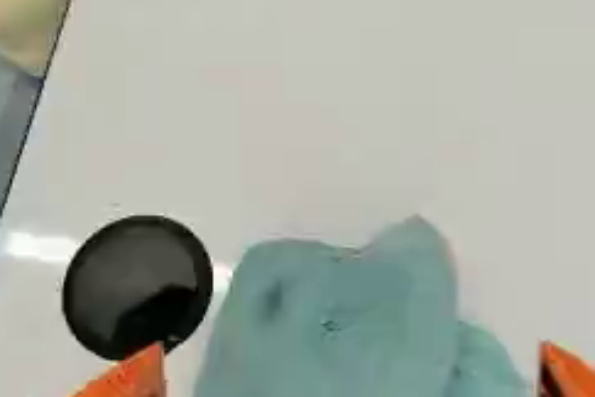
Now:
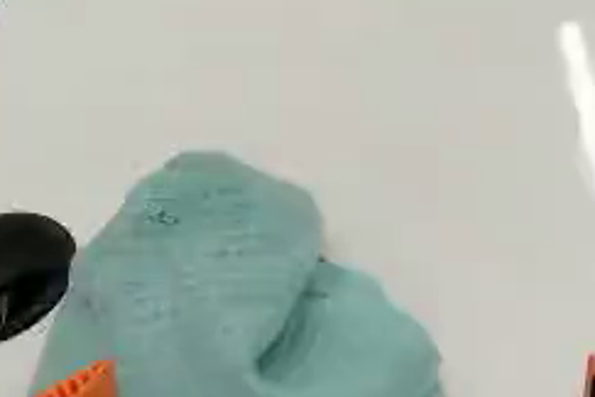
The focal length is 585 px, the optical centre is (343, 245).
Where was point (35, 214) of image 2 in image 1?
[171, 220]
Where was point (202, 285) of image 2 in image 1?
out of view
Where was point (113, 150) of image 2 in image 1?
[240, 149]
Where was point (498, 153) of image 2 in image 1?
out of view
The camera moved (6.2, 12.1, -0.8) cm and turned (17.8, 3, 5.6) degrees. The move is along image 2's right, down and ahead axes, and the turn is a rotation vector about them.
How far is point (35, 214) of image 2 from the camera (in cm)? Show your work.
Same point in image 1: (171, 220)
Lens distortion: small
Corrected for the turn = (171, 220) rotated by (-17.8, -3, -5.6) degrees = (137, 427)
Shift in y = 427 - 214 = 213 px
Pixels from centre = 427 - 245 = 182 px
Depth = (focal length * move down - pixels from centre * move ahead) / shift = (585 * 12.1 - 182 * (-0.8)) / 213 = (7078.5 - (-145.6)) / 213 = 7224.1 / 213 = 33.9 cm
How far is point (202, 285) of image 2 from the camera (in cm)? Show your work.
Same point in image 1: out of view, so can't triangulate
Estimated depth ≈ 22.3 cm
